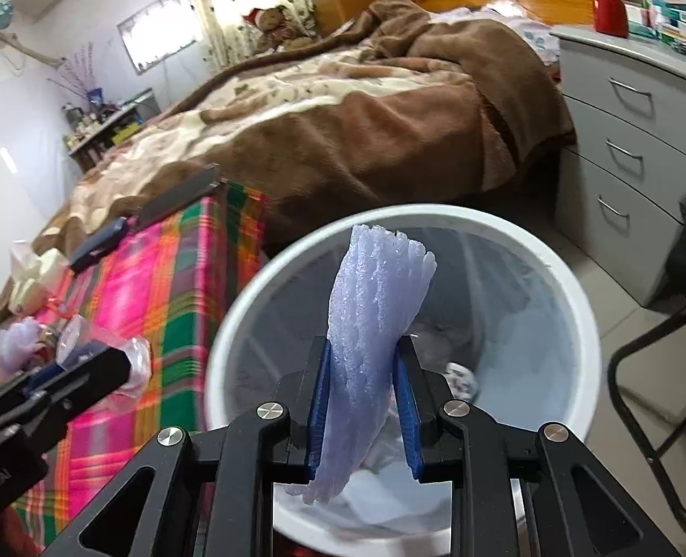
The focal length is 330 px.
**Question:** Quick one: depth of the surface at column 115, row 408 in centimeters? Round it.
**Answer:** 22

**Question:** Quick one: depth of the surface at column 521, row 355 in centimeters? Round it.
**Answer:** 22

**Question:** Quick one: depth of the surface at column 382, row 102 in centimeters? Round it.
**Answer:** 60

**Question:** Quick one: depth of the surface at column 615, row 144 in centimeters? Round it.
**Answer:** 47

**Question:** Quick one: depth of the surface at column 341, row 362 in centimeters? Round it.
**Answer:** 11

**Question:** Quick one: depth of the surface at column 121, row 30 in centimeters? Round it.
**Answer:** 159

